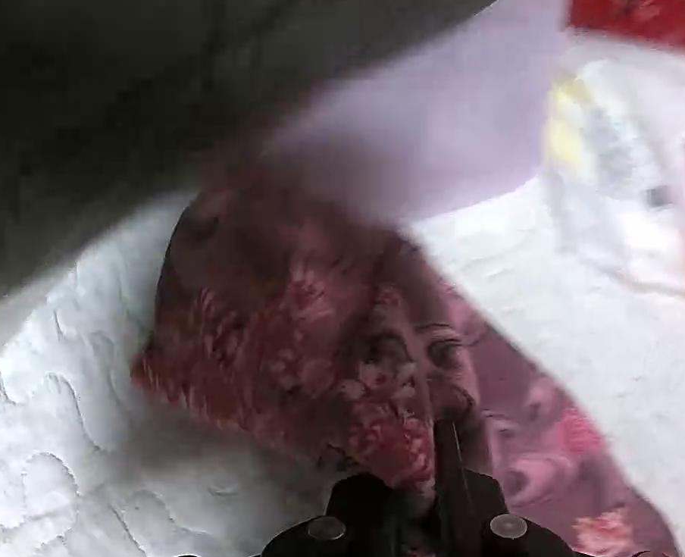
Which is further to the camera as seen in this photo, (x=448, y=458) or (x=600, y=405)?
(x=600, y=405)

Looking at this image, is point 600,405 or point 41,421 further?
point 600,405

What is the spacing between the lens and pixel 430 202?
0.20 metres

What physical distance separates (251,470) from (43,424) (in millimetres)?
63

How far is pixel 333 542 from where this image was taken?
0.232 feet

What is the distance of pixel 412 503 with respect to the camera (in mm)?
89

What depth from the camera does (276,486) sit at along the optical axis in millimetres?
125

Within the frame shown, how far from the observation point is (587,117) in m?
0.27

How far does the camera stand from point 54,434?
4.21 inches

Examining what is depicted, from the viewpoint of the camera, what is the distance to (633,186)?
267 mm

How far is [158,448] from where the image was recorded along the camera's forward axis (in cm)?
11.8

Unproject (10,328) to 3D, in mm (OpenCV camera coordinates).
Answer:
(-100, 12, 113)

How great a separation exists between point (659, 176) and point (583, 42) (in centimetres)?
11.1

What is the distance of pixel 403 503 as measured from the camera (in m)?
0.09

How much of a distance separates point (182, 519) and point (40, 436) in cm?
4.7

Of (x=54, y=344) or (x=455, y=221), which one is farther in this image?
(x=455, y=221)

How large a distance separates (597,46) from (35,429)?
1.214 ft

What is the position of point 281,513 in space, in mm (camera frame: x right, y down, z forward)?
(-19, 67, 122)

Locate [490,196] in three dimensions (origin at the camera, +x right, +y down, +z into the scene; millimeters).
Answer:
(71, -40, 216)

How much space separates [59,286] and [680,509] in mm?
303

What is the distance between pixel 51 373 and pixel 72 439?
19 mm
